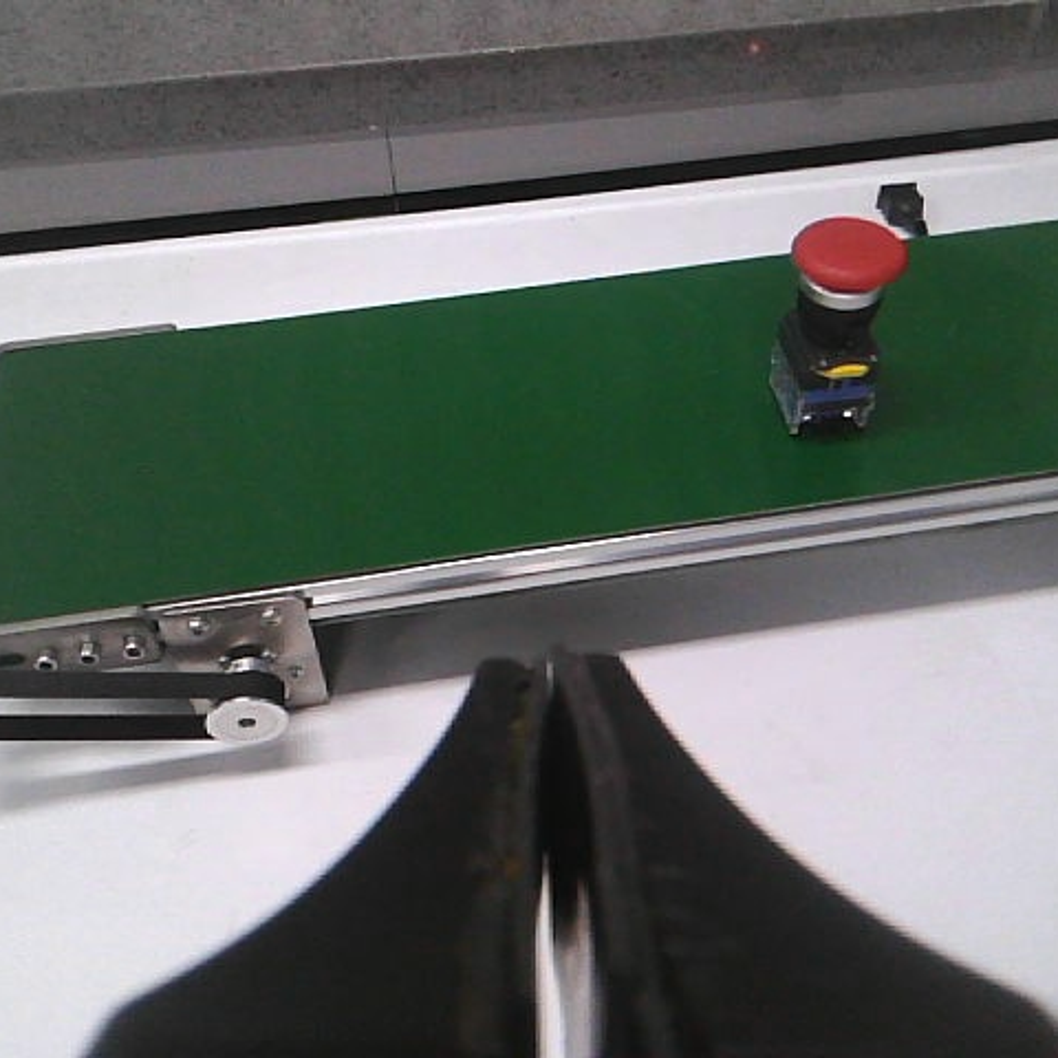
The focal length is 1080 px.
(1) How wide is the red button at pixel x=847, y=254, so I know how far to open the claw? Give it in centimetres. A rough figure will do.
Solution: ~4 centimetres
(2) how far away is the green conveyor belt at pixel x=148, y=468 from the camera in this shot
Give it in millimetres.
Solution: ~412 millimetres
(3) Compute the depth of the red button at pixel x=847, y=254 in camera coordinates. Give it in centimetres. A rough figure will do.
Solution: ~36 centimetres
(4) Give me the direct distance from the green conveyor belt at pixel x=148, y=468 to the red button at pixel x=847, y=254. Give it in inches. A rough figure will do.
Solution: ~10 inches
